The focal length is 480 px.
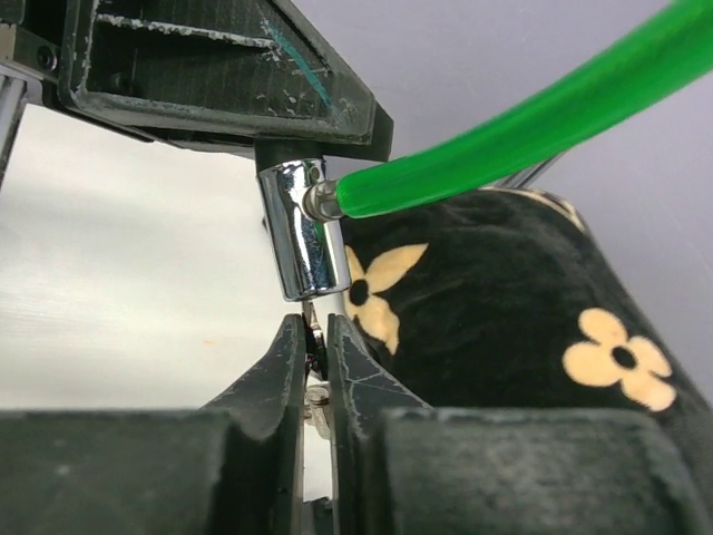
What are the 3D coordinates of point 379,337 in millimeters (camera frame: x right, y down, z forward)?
(24, 76, 532)

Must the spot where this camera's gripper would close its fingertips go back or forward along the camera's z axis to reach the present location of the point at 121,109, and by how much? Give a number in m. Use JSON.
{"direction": "back", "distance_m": 0.020}

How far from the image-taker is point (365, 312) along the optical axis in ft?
1.750

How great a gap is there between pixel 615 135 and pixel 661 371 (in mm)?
394

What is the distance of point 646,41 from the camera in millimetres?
78

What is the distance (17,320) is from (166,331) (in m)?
0.124

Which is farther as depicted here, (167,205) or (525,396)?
(167,205)

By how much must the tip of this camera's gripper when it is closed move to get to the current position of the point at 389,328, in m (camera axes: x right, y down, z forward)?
(0.046, 0.048, 0.373)

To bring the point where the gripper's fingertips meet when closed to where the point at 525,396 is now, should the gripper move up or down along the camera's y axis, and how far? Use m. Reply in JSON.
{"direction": "down", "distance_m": 0.095}

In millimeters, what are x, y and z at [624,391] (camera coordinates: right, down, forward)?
(227, 106, 423)

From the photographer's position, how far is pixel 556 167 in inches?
31.07

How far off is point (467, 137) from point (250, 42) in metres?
0.070

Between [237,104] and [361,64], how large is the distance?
0.525 metres

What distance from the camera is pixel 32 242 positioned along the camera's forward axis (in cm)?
43.0

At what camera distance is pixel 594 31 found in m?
0.638

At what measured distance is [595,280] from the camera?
0.500 meters

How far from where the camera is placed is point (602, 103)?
3.26 inches

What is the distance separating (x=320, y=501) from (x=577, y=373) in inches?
9.61

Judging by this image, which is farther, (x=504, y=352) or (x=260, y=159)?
(x=504, y=352)

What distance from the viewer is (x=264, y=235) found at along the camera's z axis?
584mm

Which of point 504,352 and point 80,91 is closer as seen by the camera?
point 80,91

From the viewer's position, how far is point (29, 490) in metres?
0.030

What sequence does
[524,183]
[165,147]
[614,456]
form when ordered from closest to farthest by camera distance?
[614,456] < [165,147] < [524,183]

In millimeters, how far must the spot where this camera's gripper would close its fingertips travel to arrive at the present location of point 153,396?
325

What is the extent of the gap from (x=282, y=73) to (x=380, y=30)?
50.5 cm

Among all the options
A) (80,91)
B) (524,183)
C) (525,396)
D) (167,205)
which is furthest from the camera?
(524,183)

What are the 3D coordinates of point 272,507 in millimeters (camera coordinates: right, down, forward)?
(-11, 31, 61)
